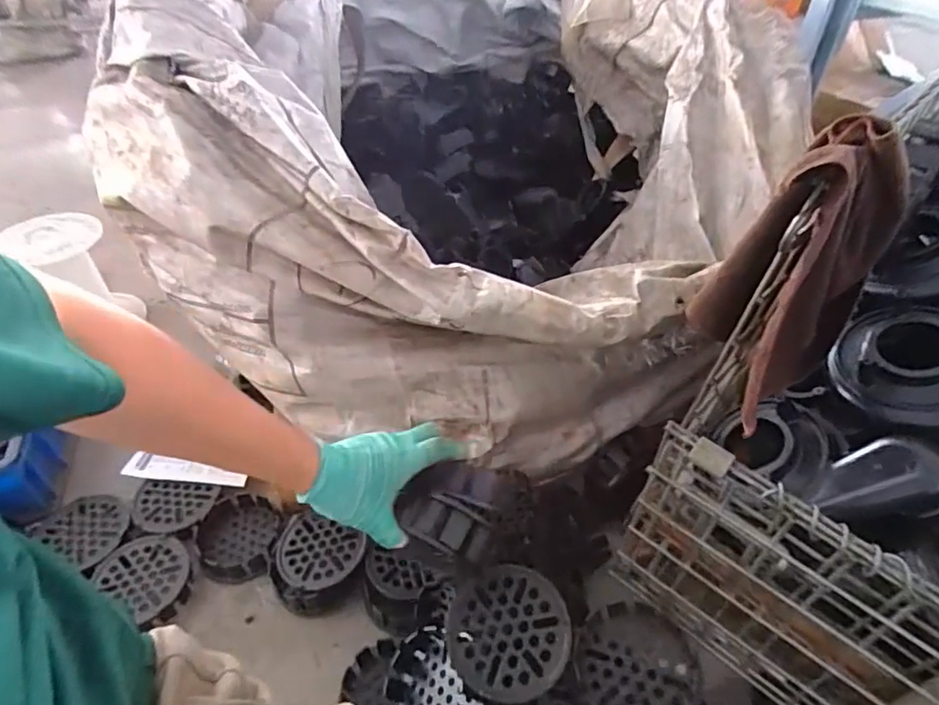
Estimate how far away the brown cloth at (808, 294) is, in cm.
45.1
